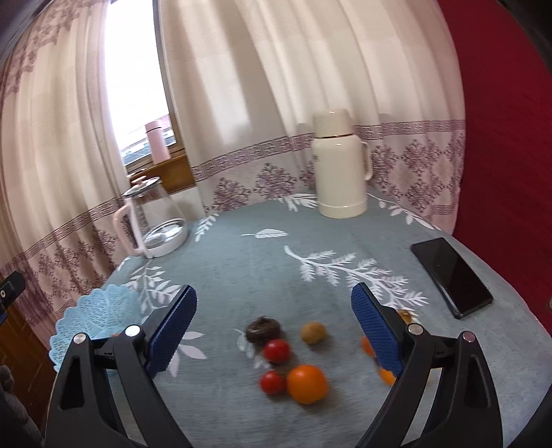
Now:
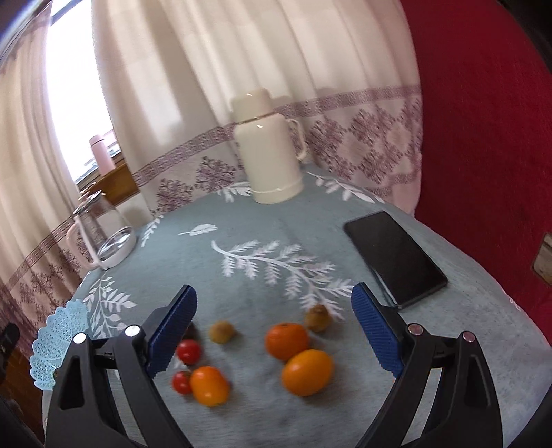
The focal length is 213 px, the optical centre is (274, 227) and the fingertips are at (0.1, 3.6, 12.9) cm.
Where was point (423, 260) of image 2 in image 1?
[474, 280]
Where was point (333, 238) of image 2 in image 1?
[403, 256]
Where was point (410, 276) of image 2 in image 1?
[466, 292]
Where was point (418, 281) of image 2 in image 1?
[472, 296]
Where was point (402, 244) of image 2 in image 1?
[457, 266]
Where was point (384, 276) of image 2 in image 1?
[448, 291]
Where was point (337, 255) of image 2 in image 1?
[408, 271]
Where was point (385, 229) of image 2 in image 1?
[444, 252]
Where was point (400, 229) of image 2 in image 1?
[456, 254]
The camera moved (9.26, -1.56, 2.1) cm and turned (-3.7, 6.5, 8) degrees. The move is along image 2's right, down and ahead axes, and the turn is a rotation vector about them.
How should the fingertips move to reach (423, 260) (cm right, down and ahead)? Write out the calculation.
Match in image 1: (474, 280)
Lens distortion: too large to triangulate
Depth by eye: about 20.6 cm
Right of the camera: about 17.8 cm
Down from the camera: about 3.9 cm
Offset = (right, down, depth) - fingertips = (17.8, 3.9, 20.6) - (0.1, 3.6, 12.9) = (17.7, 0.3, 7.7) cm
Would the fingertips close on that exact spot? no
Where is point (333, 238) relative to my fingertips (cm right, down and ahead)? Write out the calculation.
Match in image 1: (403, 256)
Lens distortion: too large to triangulate
Depth by eye: about 30.3 cm
Right of the camera: about 8.7 cm
Down from the camera: about 1.6 cm
Offset = (right, down, depth) - fingertips = (8.7, 1.6, 30.3) - (0.1, 3.6, 12.9) = (8.6, -2.0, 17.4) cm
Would the fingertips close on that exact spot? no
